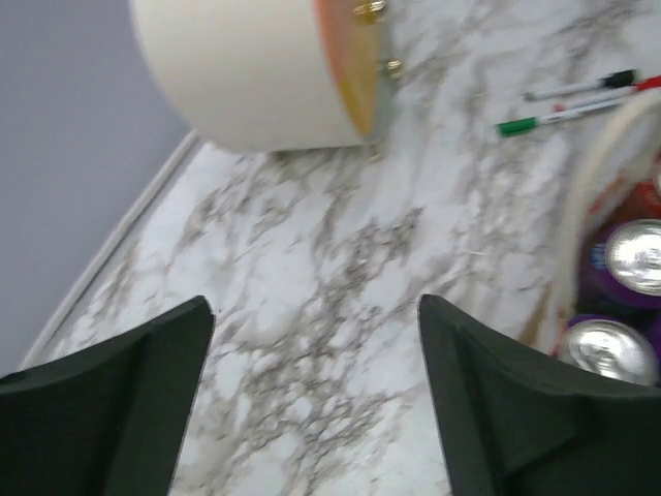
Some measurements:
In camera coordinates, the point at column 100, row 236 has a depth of 23.0 in.
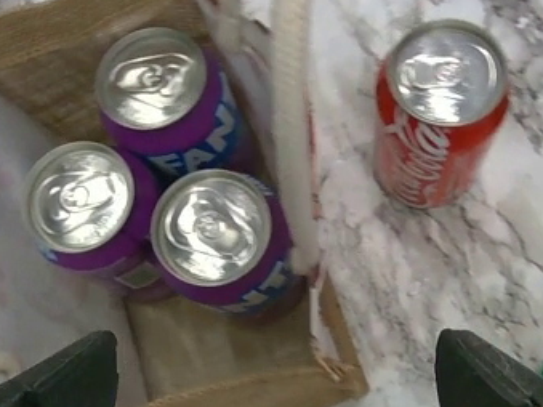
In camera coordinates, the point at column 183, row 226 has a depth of 11.3 in.
